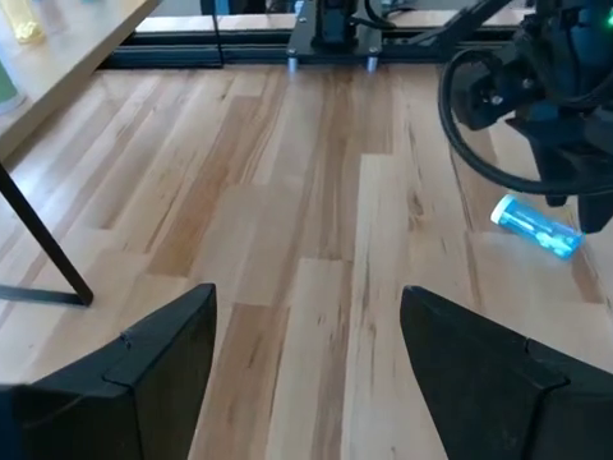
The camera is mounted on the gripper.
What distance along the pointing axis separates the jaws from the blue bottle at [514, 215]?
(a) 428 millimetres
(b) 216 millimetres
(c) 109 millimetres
b
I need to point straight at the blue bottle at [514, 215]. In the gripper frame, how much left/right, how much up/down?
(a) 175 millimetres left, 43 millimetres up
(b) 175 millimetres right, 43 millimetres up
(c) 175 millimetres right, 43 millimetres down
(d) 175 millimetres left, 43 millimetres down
c
